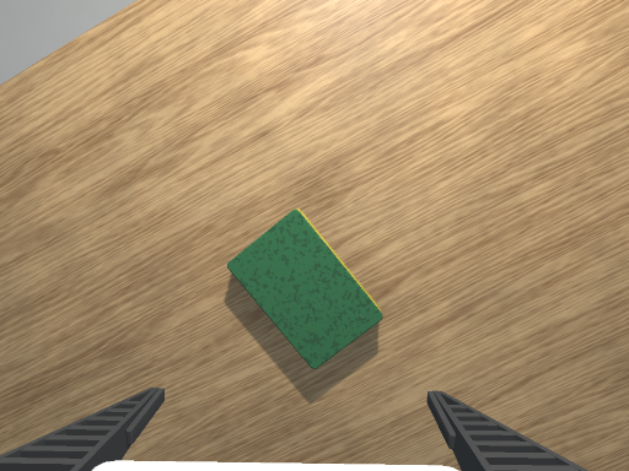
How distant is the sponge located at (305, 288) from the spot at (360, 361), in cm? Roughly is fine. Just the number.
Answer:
8
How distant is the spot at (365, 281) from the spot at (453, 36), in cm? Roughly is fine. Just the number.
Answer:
20
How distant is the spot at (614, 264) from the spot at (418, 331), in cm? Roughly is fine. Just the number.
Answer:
16
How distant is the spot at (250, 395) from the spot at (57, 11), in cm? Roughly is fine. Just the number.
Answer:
108
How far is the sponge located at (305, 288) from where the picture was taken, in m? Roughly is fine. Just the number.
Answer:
0.29
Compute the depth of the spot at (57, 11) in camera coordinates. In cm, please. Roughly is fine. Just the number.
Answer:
93
